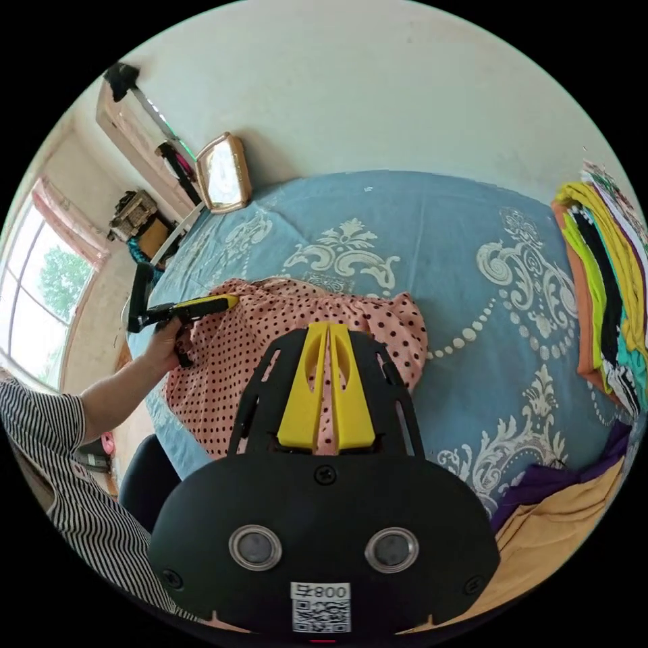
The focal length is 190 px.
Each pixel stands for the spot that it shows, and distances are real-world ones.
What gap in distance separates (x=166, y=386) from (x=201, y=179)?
1.248 meters

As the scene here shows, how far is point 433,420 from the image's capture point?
23.5cm

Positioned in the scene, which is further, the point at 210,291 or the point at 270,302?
the point at 210,291

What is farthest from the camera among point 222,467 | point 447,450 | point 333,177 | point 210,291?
point 333,177

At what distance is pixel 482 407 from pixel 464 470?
0.098 metres

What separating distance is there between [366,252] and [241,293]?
32.5cm

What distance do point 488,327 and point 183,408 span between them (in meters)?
0.677

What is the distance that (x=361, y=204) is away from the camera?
491mm

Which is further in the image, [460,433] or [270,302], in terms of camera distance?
[270,302]

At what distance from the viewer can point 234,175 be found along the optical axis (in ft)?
2.337

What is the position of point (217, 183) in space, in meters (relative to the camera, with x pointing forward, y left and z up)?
(0.824, 0.660, 0.882)

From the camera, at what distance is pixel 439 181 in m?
0.427

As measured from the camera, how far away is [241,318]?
42.2 cm

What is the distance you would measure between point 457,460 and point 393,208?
577mm

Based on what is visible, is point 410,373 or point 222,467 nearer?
point 222,467

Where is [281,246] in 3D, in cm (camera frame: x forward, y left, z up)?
(53.8, 13.8, 25.6)

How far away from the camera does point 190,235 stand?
3.268 ft

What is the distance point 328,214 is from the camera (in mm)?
523

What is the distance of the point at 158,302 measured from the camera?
31.09 inches

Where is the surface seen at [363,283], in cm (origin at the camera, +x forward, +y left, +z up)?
(38.3, -7.6, 9.7)

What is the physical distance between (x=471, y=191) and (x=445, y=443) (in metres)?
0.660

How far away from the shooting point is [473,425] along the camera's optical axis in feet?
0.677

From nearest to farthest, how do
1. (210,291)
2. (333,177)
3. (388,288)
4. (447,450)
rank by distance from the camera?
(447,450), (388,288), (210,291), (333,177)
